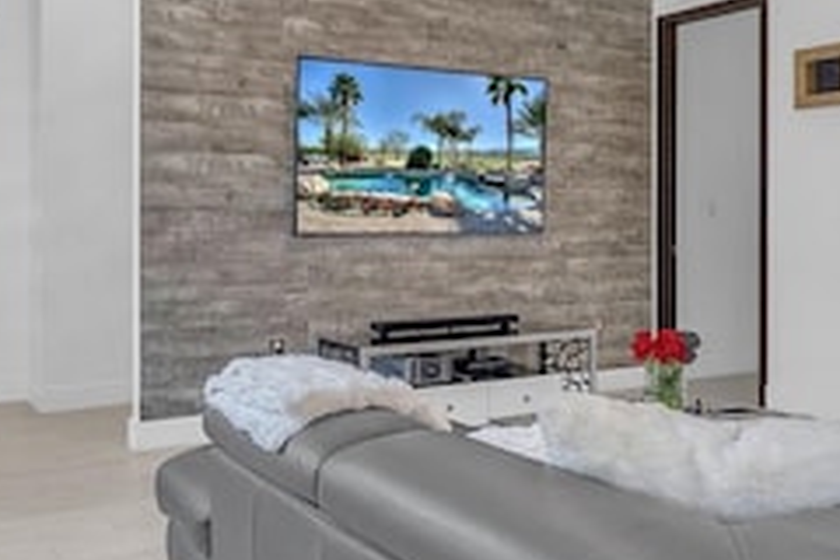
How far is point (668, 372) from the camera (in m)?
3.184
